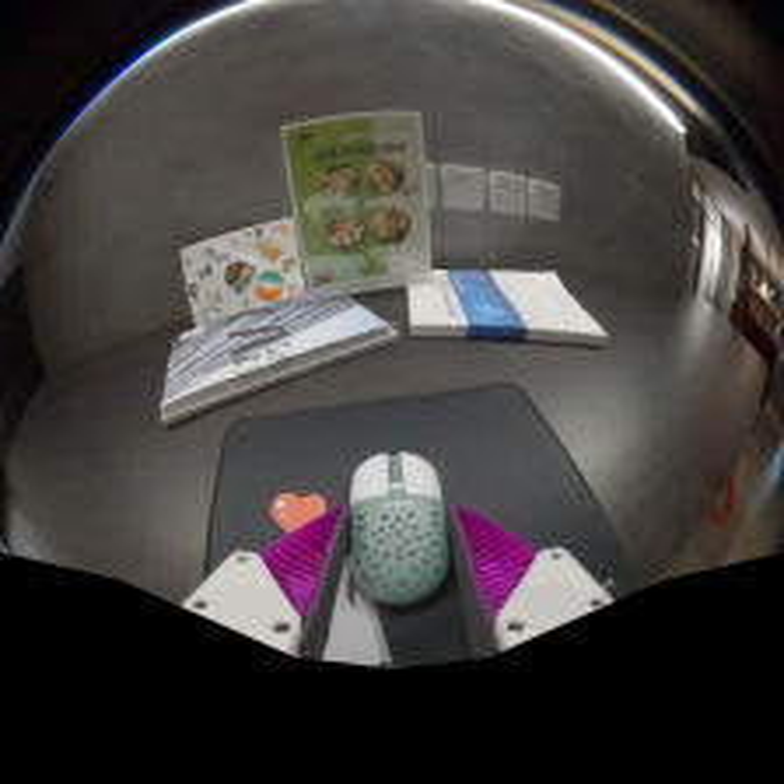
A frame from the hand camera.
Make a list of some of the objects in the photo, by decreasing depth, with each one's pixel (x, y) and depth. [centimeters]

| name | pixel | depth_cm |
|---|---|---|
| white wall socket | [544, 197] | 50.5 |
| white wall socket | [509, 194] | 49.5 |
| white wall socket | [463, 187] | 47.4 |
| white patterned card | [229, 274] | 44.1 |
| white book | [453, 302] | 42.4 |
| green menu sign | [358, 194] | 39.4 |
| white book | [250, 351] | 35.4 |
| black mouse pad | [491, 449] | 24.0 |

